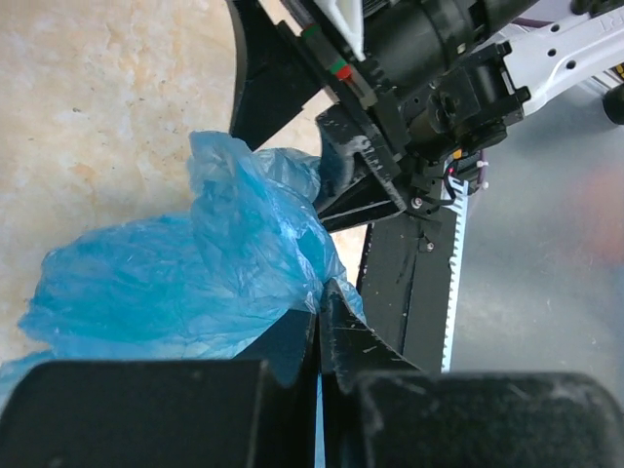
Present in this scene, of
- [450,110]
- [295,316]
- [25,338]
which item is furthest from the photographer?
[450,110]

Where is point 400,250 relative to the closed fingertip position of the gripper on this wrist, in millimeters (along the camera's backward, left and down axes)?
(-326, -97, -1)

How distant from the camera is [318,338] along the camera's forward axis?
10.2 cm

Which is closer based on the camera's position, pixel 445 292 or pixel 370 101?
pixel 370 101

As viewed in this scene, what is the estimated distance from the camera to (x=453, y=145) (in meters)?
0.467

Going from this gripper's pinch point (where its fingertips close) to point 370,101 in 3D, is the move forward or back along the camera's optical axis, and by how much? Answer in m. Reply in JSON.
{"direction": "forward", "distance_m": 0.027}

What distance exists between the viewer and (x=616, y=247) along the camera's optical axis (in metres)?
0.646

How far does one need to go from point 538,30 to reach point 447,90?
9.0 cm

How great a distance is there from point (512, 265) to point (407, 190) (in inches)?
7.26

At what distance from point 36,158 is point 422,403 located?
15.85 inches

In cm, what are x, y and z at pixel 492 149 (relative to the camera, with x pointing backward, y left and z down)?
(-57.6, -25.1, -11.7)

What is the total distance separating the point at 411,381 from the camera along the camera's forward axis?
0.033 m

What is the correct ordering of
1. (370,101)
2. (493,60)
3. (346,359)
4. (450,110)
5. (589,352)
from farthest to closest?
1. (589,352)
2. (450,110)
3. (493,60)
4. (370,101)
5. (346,359)

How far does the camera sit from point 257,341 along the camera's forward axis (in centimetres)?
9.1

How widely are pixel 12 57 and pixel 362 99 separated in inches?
13.58

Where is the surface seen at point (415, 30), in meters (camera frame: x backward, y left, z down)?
(-0.188, -0.047, -0.092)

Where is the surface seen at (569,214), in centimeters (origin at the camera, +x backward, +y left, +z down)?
(-61.5, -38.4, -2.8)

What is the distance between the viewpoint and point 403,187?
0.488 metres

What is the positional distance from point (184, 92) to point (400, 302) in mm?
312

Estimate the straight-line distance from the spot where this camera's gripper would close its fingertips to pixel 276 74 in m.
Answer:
0.148

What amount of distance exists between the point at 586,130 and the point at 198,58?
0.625m

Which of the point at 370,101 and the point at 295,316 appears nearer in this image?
the point at 295,316

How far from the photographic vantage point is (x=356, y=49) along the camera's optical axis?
171 mm

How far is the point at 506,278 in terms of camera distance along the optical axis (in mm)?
532

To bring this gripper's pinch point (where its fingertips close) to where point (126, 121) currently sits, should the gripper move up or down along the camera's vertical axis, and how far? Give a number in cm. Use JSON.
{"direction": "up", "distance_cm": 12.2}

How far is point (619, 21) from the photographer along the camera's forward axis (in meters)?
0.334

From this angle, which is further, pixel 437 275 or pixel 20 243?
pixel 437 275
